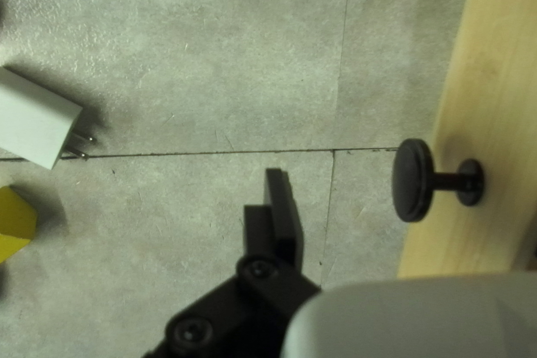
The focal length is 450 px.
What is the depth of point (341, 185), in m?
0.306
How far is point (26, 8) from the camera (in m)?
0.250
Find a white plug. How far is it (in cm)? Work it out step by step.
Pixel: (21, 117)
Opposite edges: (17, 155), (47, 89)
Apparent span = √((47 − 17)² + (155 − 89)²) = 72 px
Real span ≈ 4.2 cm
Depth = focal length × real span / apparent span = 450 × 4.2 / 72 = 26.2 cm
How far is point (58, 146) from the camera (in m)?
0.263
